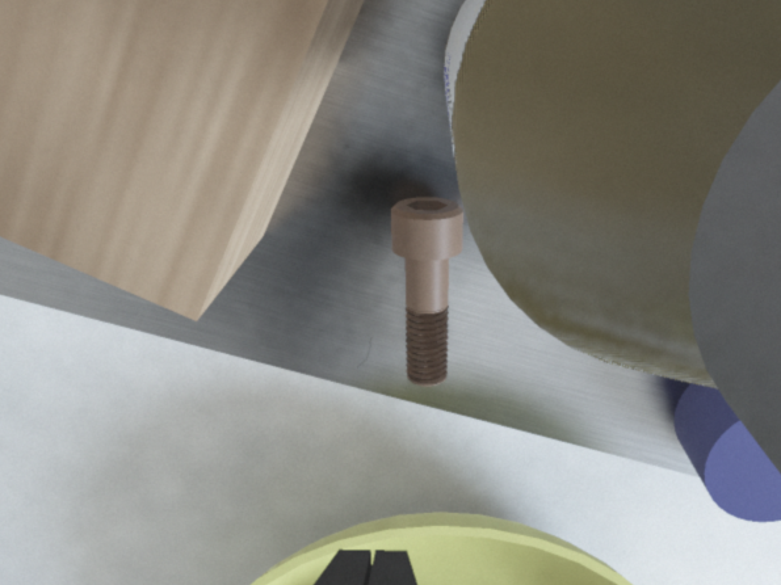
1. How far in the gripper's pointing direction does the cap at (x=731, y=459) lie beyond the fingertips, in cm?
approx. 7.1cm
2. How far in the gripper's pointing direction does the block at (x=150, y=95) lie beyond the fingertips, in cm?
approx. 3.3cm
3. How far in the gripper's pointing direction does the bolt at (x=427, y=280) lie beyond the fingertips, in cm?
approx. 7.7cm
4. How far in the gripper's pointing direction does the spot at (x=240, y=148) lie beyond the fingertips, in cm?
approx. 3.4cm
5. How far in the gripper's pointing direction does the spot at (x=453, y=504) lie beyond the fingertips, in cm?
approx. 9.8cm
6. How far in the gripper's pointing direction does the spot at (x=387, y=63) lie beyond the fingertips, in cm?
approx. 8.9cm
